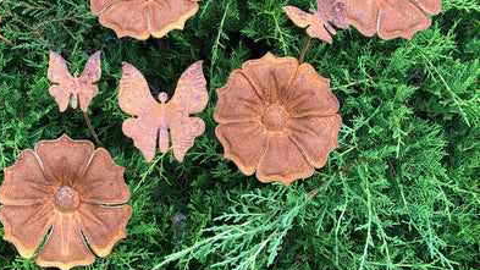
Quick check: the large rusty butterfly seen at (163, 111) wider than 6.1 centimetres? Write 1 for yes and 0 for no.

1

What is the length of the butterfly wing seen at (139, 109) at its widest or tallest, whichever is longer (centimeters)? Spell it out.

nine centimetres

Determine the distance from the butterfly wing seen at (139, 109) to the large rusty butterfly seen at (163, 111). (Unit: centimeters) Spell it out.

two centimetres

